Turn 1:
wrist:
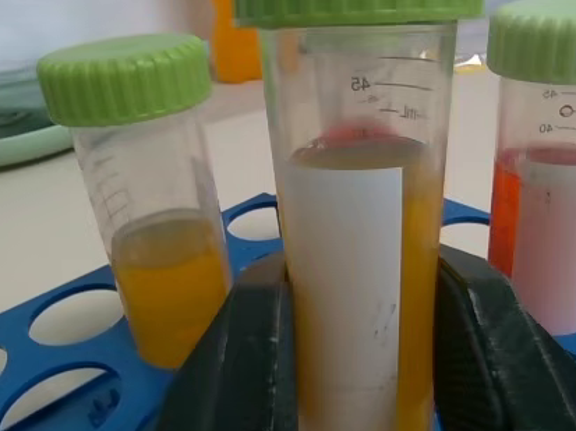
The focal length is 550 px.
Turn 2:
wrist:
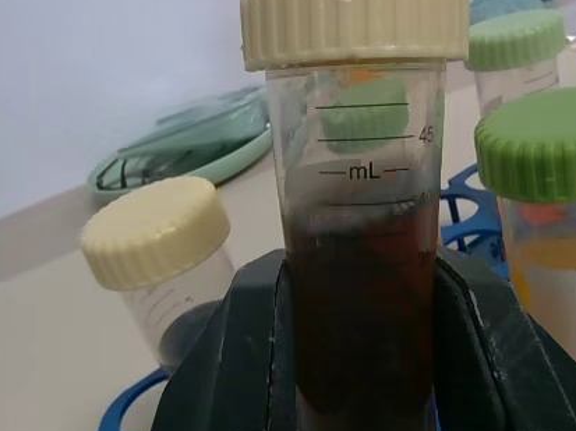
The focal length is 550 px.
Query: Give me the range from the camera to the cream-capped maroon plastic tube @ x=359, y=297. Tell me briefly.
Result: 8.1 centimeters from the camera.
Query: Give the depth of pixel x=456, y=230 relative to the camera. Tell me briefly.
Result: Around 21.8 centimeters.
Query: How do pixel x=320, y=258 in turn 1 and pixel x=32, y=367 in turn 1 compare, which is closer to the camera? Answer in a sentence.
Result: It's pixel x=320, y=258 in turn 1.
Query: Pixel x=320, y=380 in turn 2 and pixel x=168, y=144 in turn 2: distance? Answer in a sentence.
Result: It comes to 43.3 centimeters.
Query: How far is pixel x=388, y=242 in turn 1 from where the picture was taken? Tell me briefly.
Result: 7.5 centimeters from the camera.
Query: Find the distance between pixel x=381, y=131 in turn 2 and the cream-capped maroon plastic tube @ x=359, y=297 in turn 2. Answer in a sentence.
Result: That's roughly 2.4 centimeters.
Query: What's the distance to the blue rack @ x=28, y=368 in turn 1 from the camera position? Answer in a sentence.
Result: The blue rack @ x=28, y=368 in turn 1 sits about 15.3 centimeters away.
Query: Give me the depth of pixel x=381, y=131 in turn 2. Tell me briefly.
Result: 7.6 centimeters, roughly.
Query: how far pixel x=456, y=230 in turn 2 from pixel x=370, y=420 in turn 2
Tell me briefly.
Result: Roughly 14.5 centimeters.
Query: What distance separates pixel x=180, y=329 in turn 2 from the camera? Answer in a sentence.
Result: It's 14.9 centimeters away.
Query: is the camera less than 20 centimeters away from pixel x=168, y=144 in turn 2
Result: No.
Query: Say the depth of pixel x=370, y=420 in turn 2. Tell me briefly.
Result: Depth: 8.6 centimeters.
